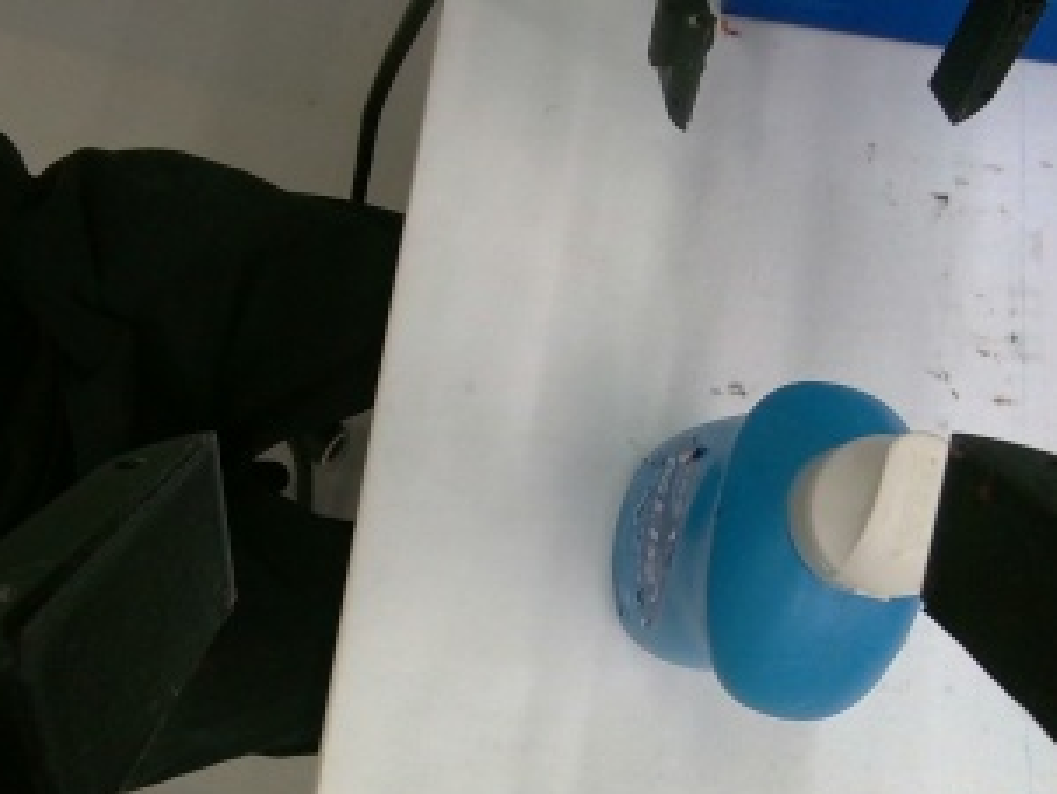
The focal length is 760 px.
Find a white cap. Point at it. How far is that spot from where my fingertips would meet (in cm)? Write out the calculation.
Where the fingertips would meet: at (566, 463), depth ≈ 11.2 cm
White cap: at (869, 512), depth ≈ 14.8 cm
Ahead = object depth - fingertip depth = 14.8 - 11.2 = 3.6 cm
Right of the fingertips ≈ 6.2 cm
Down from the fingertips ≈ 1.2 cm
Total distance = √(ahead² + right² + down²) = √(3.6² + 6.2² + 1.2²) = 7.3 cm
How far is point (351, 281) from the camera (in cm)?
46.8
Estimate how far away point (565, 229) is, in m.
0.366
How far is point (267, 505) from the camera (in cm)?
48.5
